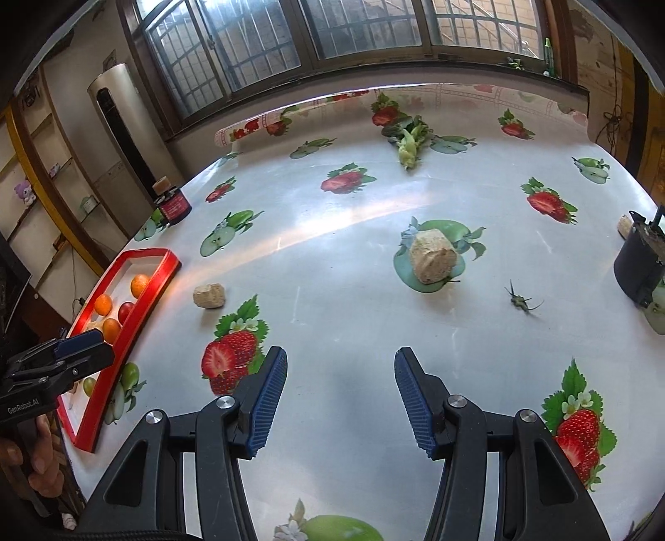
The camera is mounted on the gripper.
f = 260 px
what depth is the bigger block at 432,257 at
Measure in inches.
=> From where the picture was taken, the bigger block at 432,257 is about 6.7 inches away.
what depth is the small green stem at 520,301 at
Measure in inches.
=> From where the picture was taken, the small green stem at 520,301 is about 6.2 inches away.
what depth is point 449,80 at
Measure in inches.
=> From where the picture was taken, point 449,80 is about 30.7 inches away.
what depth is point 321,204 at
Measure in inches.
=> From where the picture was taken, point 321,204 is about 11.7 inches away.
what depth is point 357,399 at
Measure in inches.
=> From where the picture was taken, point 357,399 is about 5.9 inches away.
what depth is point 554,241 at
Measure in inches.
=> From where the picture was taken, point 554,241 is about 7.1 inches away.
